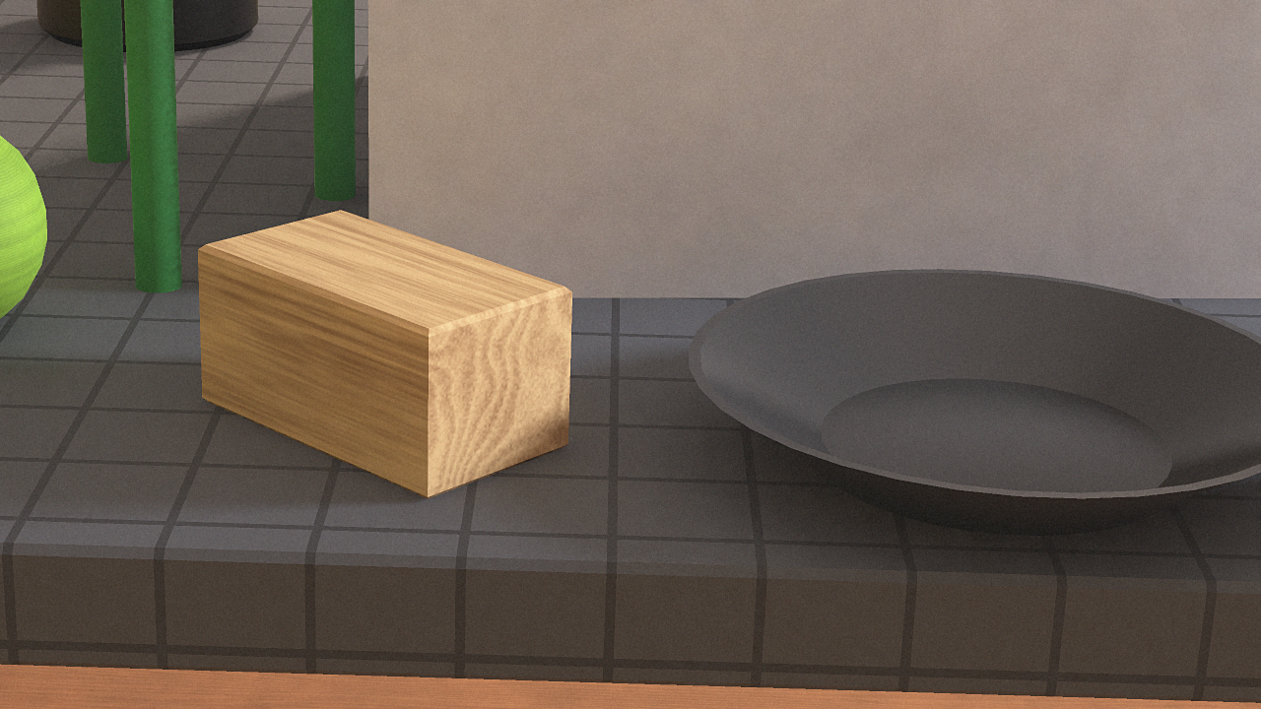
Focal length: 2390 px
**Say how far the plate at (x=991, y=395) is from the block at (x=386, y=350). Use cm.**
Approximately 16.4 cm

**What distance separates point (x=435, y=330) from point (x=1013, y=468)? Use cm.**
Approximately 14.3 cm

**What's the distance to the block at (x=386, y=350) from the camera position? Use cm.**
Approximately 54.7 cm

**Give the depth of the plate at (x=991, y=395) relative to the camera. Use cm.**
Approximately 61.5 cm

